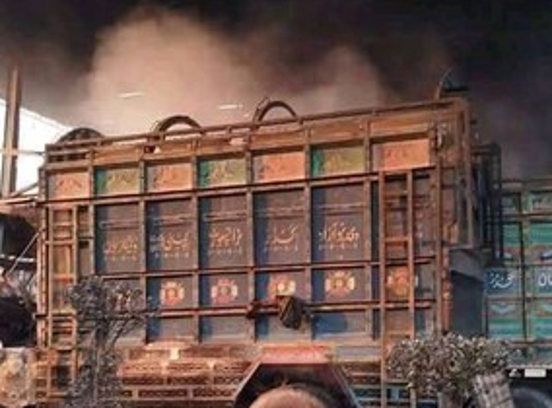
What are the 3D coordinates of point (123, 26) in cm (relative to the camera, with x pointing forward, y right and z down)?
(1554, -284, -328)

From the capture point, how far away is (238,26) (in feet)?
49.6

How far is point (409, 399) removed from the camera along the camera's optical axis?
674 cm

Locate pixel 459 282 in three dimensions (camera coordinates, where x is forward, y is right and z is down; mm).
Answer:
(7206, 1614, 700)

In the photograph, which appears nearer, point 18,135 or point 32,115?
point 18,135

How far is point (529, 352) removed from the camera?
8789mm

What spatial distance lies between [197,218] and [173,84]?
8426 mm

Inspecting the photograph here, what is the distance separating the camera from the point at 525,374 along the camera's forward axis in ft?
31.1

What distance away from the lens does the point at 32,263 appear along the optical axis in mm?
9308

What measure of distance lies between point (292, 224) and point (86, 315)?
3.42 meters

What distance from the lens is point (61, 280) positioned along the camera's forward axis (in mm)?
7880

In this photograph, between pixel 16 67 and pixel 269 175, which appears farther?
pixel 16 67

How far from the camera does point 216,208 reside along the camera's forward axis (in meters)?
7.46

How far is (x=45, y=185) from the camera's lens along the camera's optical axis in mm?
8023

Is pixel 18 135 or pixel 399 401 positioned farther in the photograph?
pixel 18 135

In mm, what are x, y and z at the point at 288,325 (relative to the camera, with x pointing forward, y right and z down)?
(7000, 107, 1050)

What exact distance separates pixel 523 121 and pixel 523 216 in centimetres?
1317

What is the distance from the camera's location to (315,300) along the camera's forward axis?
7031 mm

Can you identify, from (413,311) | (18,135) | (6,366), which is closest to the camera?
(413,311)

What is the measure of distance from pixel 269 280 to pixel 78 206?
2.06m

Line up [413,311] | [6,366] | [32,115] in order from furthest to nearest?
1. [32,115]
2. [6,366]
3. [413,311]

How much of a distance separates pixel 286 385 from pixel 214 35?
386 inches

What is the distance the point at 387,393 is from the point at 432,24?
32.7 feet
